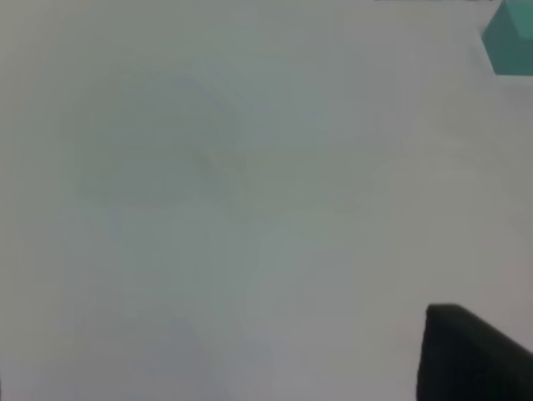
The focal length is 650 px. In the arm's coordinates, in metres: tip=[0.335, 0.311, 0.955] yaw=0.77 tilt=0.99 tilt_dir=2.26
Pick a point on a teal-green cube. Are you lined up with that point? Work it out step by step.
Teal-green cube: at (507, 36)
Spot straight below the gripper: below the picture
Error right in the picture ≈ 0.251 m
Error up in the picture ≈ 0.297 m
Picture right, in the arm's axes = (cos(yaw), sin(yaw)) = (cos(0.77), sin(0.77)) = (0.718, 0.696)
Picture up, in the arm's axes = (-sin(yaw), cos(yaw)) = (-0.696, 0.718)
Move = error right * picture right + error up * picture up = 0.251 * (0.718, 0.696) + 0.297 * (-0.696, 0.718) = (-0.026, 0.388) m
Goal = tip + move = (0.335, 0.311) + (-0.026, 0.388) = (0.309, 0.699) m
Length of the move = sqrt((-0.026)^2 + 0.388^2) = 0.389 m
Lined up (within 0.02 m)? 0.389 >= 0.02, so no
